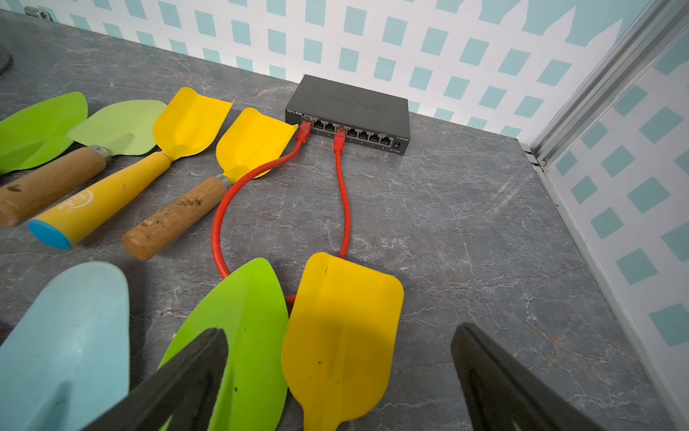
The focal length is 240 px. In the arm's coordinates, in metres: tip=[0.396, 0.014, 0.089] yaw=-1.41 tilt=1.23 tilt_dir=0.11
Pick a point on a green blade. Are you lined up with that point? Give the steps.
Green blade: at (246, 317)
Where the gripper would land, going straight down: (321, 386)
Gap right in the image ≈ -0.053 m
Gap up in the image ≈ 0.033 m
Image right, in the arm's axes = (cos(yaw), sin(yaw)) = (cos(-1.41), sin(-1.41)) = (0.160, -0.987)
Image up, in the arm's axes = (-sin(yaw), cos(yaw)) = (0.987, 0.160)
Move = gap right × image right + gap up × image up = -0.053 × (0.160, -0.987) + 0.033 × (0.987, 0.160) = (0.024, 0.058) m
New position = tip + move = (0.396, 0.014) + (0.024, 0.058) = (0.420, 0.072) m
Distance to move = √(0.024² + 0.058²) = 0.063 m
Lined up (within 0.02 m)? 0.063 ≥ 0.02, so no
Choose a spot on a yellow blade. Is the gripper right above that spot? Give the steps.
Yellow blade: at (346, 298)
Where the gripper would land, going straight down: (321, 386)
Gap right in the image ≈ 0.014 m
Gap up in the image ≈ 0.050 m
Image right, in the arm's axes = (cos(yaw), sin(yaw)) = (cos(-1.41), sin(-1.41)) = (0.160, -0.987)
Image up, in the arm's axes = (-sin(yaw), cos(yaw)) = (0.987, 0.160)
Move = gap right × image right + gap up × image up = 0.014 × (0.160, -0.987) + 0.050 × (0.987, 0.160) = (0.052, -0.006) m
New position = tip + move = (0.396, 0.014) + (0.052, -0.006) = (0.448, 0.008) m
Distance to move = √(0.052² + (-0.006)²) = 0.052 m
Lined up (within 0.02 m)? 0.052 ≥ 0.02, so no
